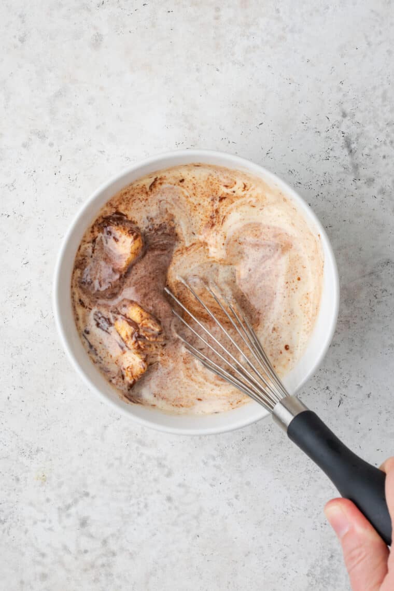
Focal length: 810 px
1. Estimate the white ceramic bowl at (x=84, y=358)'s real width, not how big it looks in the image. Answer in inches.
6.6
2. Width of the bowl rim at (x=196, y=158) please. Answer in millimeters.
168
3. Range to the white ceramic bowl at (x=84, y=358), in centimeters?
49.7
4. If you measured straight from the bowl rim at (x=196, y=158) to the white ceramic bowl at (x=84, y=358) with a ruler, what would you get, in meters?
0.139
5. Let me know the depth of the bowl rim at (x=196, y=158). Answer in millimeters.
482
